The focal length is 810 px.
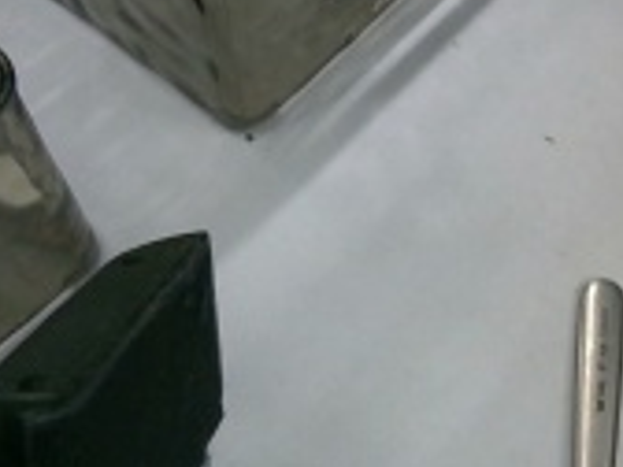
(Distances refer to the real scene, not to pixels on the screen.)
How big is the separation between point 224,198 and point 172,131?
2.7 centimetres

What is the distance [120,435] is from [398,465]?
135 mm

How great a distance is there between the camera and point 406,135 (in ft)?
0.788

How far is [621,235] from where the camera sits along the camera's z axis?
224mm

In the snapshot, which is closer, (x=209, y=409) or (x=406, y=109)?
(x=209, y=409)

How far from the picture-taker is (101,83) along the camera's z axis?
0.250m

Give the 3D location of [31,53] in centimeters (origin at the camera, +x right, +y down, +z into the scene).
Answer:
(-8.2, -5.4, 25.5)

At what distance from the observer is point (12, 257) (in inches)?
7.61

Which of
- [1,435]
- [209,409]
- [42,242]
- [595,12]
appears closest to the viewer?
[1,435]

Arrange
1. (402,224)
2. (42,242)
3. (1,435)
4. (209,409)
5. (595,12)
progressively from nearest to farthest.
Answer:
(1,435) → (209,409) → (42,242) → (402,224) → (595,12)

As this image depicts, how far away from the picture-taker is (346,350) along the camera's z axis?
0.699 ft

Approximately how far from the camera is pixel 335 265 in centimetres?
22.3

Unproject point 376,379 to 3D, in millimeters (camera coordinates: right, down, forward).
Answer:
(18, 38, 209)

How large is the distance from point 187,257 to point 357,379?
0.124 metres

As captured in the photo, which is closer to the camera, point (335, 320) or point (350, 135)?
point (335, 320)

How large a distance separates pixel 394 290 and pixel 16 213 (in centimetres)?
9.4

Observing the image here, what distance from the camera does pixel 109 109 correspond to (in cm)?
24.6

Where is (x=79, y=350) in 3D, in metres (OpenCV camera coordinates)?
(-0.020, 0.010, 0.076)

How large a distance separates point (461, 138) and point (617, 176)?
4.8 centimetres

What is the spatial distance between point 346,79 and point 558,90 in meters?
0.067

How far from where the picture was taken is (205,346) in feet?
0.321

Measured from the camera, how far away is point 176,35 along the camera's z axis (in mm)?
216

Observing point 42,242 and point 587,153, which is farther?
point 587,153
